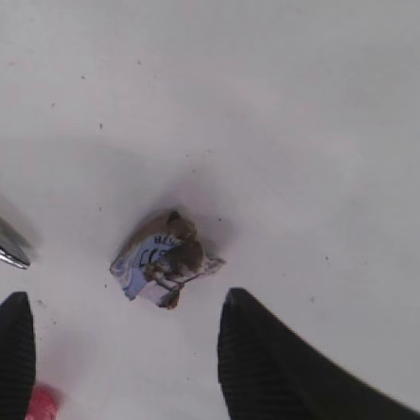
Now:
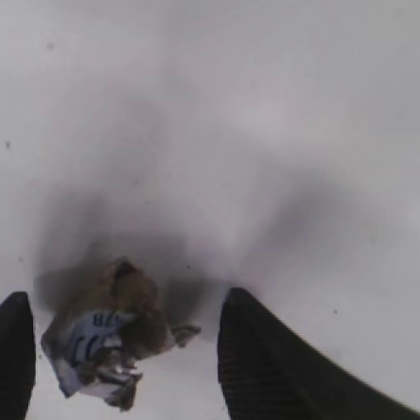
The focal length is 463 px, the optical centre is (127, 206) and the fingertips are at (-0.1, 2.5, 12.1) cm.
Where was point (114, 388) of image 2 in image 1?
[164, 292]
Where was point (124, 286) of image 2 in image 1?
[175, 223]
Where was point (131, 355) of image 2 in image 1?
[178, 272]
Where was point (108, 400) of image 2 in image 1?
[158, 304]
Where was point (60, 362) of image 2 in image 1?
[127, 273]
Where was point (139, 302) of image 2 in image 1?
[185, 234]
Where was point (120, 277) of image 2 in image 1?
[172, 219]
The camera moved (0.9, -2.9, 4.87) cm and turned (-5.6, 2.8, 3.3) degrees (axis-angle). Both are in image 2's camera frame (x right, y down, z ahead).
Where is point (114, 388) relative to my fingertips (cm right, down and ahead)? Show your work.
Same point in image 1: (164, 292)
Lens distortion: small
Corrected for the turn = (164, 292) rotated by (5.6, -2.8, -3.3) degrees = (144, 244)
Parallax in y = 244 - 388 = -144 px
Pixels from centre = 244 - 206 = 38 px
Depth = (focal length * move down - pixels from centre * move ahead) / parallax = (463 * (-2.9) - 38 * 4.87) / (-144) = (-1342.7 - 185.06) / (-144) = -1527.76 / (-144) = 10.6 cm
Right of the camera = (x - centre x) * depth / focal length = (114 - 127) * 10.6 / 463 = -0.3 cm
Down from the camera = (y - centre y) * depth / focal length = (388 - 206) * 10.6 / 463 = 4.2 cm
From the fingertips = (right, down, depth) - fingertips = (-0.3, 4.2, 10.6) - (-0.1, 2.5, 12.1) = (-0.2, 1.7, -1.5) cm
Between the fingers? yes
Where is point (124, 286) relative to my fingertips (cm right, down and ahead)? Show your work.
Same point in image 1: (175, 223)
Lens distortion: small
Corrected for the turn = (175, 223) rotated by (5.6, -2.8, -3.3) degrees = (152, 176)
Parallax in y = 176 - 286 = -110 px
Pixels from centre = 176 - 206 = -30 px
Depth = (focal length * move down - pixels from centre * move ahead) / parallax = (463 * (-2.9) - (-30) * 4.87) / (-110) = (-1342.7 - (-146.1)) / (-110) = -1196.6 / (-110) = 10.9 cm
Right of the camera = (x - centre x) * depth / focal length = (124 - 127) * 10.9 / 463 = -0.1 cm
Down from the camera = (y - centre y) * depth / focal length = (286 - 206) * 10.9 / 463 = 1.9 cm
From the fingertips = (right, down, depth) - fingertips = (-0.1, 1.9, 10.9) - (-0.1, 2.5, 12.1) = (0.0, -0.6, -1.2) cm
Between the fingers? maybe
